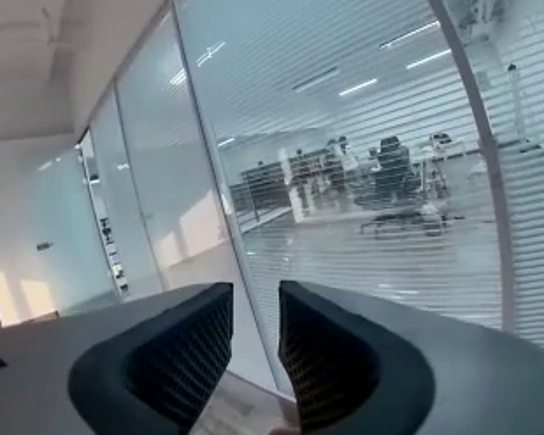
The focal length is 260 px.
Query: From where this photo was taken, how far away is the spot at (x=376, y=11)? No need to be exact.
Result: 61 cm.
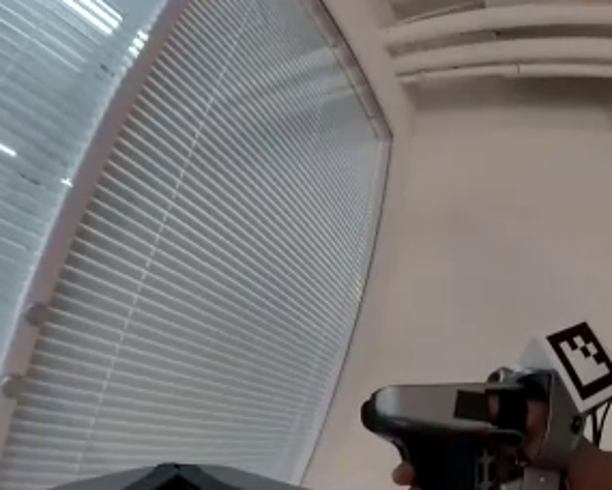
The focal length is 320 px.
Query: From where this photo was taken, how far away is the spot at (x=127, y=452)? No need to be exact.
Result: 45 cm.
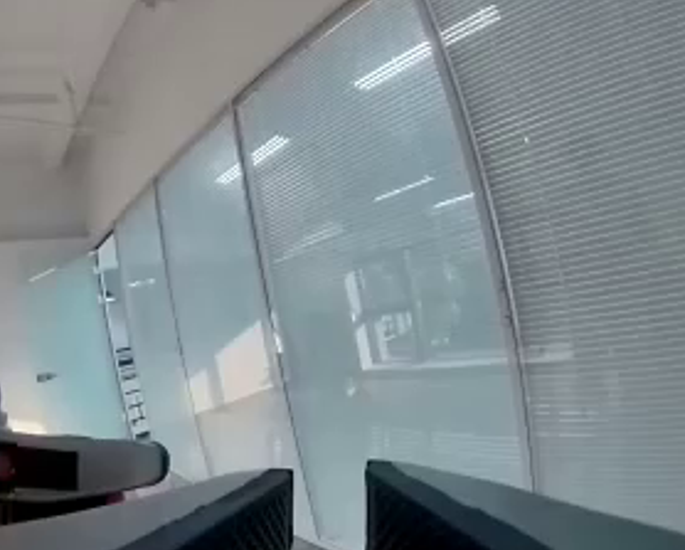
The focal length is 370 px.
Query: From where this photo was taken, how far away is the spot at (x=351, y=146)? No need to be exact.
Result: 140 cm.
